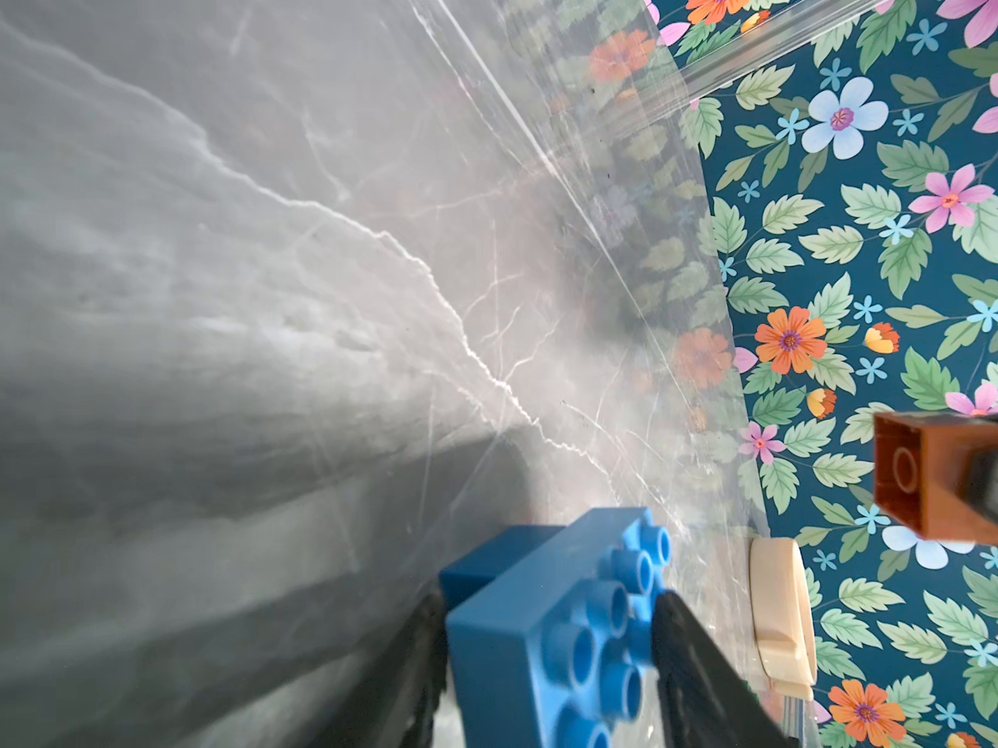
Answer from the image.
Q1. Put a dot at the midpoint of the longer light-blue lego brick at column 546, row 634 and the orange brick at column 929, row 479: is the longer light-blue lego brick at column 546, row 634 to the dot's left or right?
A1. Left.

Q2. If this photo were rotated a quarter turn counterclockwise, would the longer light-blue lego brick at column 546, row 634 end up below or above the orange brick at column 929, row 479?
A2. Below.

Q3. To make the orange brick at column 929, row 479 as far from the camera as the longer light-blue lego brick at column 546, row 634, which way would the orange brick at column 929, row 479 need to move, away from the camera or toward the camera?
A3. Toward the camera.

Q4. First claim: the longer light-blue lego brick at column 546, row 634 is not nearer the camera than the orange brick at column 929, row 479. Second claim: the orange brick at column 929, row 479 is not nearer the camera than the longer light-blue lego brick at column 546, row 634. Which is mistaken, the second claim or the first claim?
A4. The first claim.

